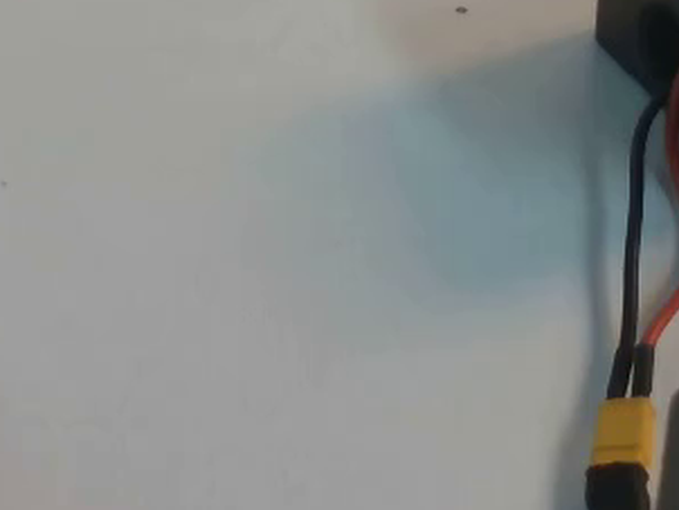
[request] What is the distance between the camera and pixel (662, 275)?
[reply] It's about 12.2 inches away.
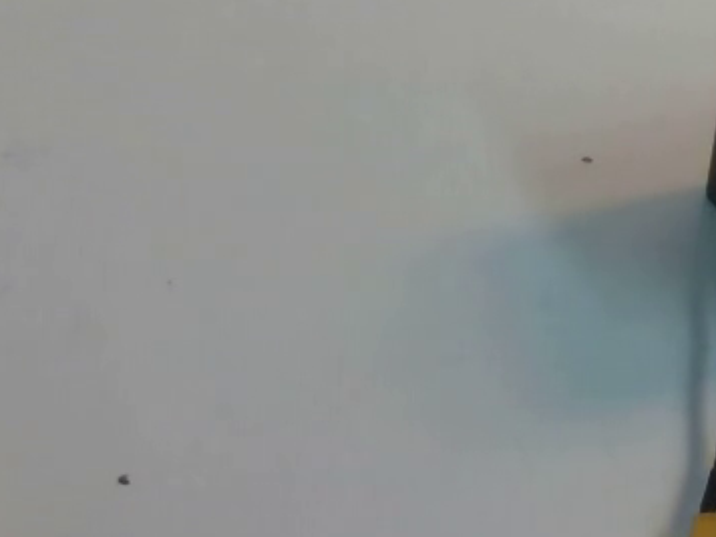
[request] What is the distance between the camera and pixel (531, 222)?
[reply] It's about 14.1 inches away.
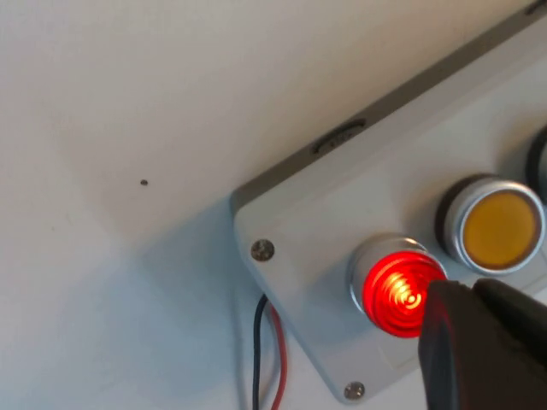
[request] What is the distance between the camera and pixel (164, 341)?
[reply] It's about 10.0 inches away.
